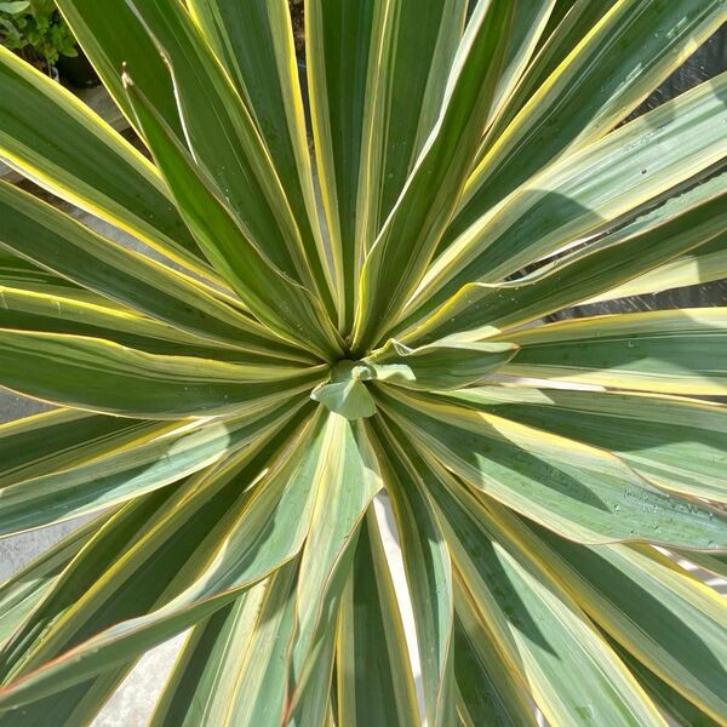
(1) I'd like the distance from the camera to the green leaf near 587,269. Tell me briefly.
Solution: It's roughly 116.5 cm from the lens.
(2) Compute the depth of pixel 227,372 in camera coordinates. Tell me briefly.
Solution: Somewhere near 113.5 cm.
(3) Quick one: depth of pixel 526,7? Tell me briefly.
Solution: 121.7 cm.
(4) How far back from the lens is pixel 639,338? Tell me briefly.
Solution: 120.9 cm or so.
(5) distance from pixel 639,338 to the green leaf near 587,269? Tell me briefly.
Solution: They're about 10.2 cm apart.
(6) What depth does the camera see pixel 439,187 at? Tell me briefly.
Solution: It's roughly 111.1 cm from the lens.
